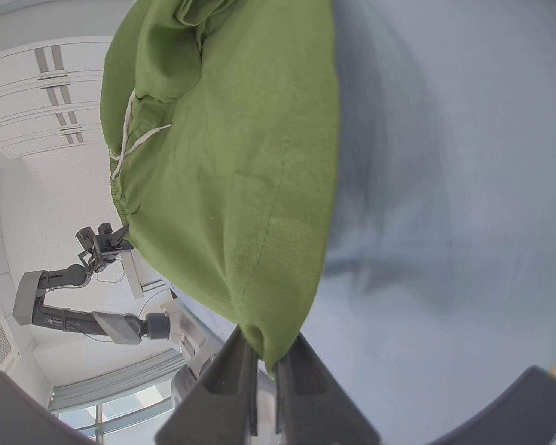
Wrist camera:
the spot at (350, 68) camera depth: 7.0 centimeters
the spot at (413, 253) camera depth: 7.1 centimeters
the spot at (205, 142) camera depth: 15.1 centimeters
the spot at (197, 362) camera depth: 27.8 centimeters
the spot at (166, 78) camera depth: 14.6 centimeters
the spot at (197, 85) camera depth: 16.0 centimeters
